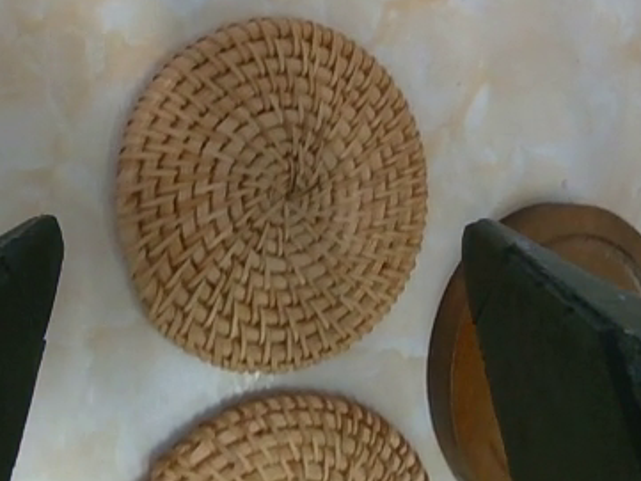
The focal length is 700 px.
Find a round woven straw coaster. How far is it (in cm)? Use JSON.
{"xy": [274, 160], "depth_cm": 19.6}
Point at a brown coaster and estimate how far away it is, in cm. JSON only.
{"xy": [590, 236], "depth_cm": 23.8}
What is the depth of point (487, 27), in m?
0.233
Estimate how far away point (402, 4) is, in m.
0.219
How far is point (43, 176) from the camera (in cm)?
17.2
